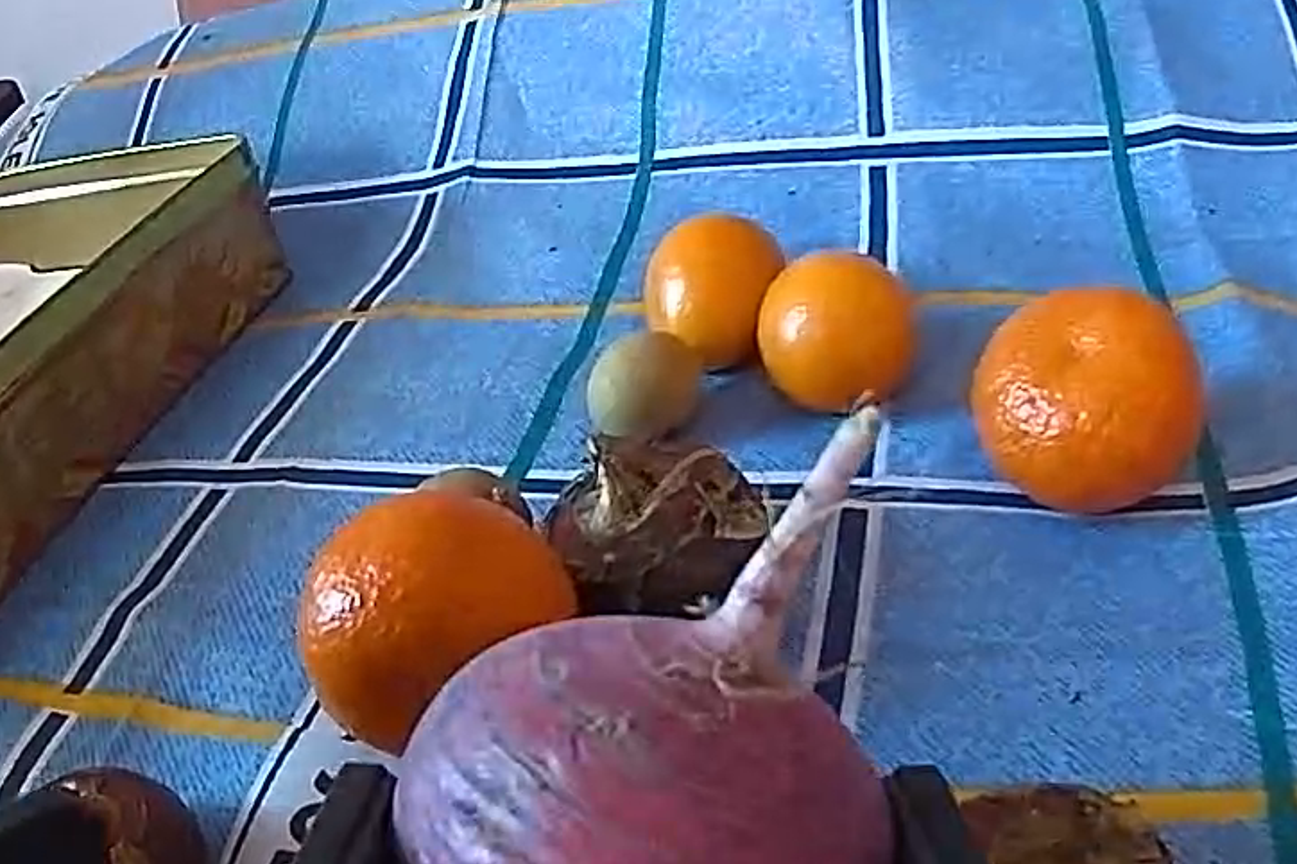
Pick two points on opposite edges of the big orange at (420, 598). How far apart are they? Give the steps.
Actual size ~ 4.4 cm
Endpoints: (312, 683), (524, 518)
Size in pixels = sqrt((524 - 312)**2 + (683 - 518)**2) = 269 px
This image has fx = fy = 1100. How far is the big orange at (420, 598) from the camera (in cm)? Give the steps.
Depth = focal length * actual size / size in pixels = 1100 * 4.4 / 269 = 18.0 cm
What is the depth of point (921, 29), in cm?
33.7
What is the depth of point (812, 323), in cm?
24.0
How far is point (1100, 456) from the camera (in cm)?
19.7
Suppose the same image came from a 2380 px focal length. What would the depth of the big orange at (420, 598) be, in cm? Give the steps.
Depth = focal length * actual size / size in pixels = 2380 * 4.4 / 269 = 38.9 cm
